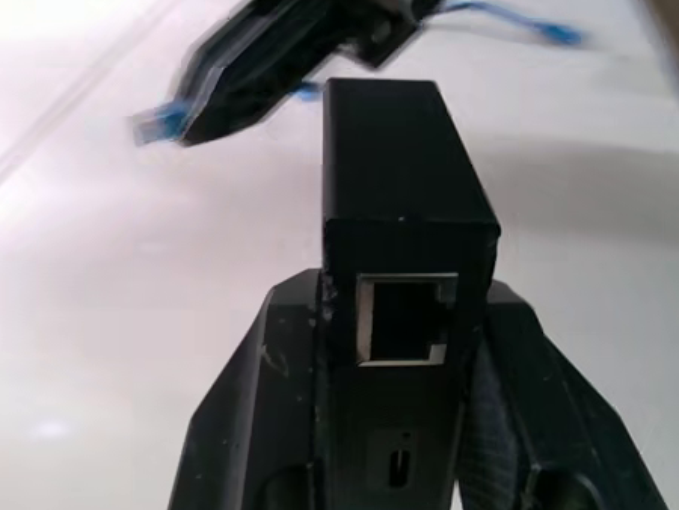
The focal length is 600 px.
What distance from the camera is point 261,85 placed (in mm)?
196

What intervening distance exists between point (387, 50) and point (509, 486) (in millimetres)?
164

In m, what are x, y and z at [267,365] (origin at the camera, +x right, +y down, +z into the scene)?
(-0.008, 0.013, 0.070)

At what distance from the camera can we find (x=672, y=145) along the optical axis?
1.143ft

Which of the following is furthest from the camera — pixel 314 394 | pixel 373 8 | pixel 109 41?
pixel 109 41

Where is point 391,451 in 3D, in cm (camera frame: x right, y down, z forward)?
(0.7, 2.7, 8.4)

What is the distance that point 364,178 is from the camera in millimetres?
80

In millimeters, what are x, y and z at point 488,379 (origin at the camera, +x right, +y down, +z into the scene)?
(18, 15, 73)

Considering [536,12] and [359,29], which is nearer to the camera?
[359,29]

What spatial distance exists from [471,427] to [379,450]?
1.4cm

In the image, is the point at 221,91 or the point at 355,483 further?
the point at 221,91

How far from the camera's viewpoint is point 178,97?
0.20 meters

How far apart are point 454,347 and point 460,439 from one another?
0.61 inches

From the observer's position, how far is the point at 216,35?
0.20 meters

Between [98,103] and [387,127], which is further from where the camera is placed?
[98,103]

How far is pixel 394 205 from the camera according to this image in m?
0.07

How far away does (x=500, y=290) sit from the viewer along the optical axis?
8.7 centimetres

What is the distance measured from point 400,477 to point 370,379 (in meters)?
0.02

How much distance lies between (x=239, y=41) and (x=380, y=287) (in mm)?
145

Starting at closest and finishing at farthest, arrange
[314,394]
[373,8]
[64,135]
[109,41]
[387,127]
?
[314,394] < [387,127] < [373,8] < [64,135] < [109,41]

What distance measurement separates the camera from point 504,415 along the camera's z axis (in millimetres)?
66

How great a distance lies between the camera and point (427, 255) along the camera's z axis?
7.3 centimetres
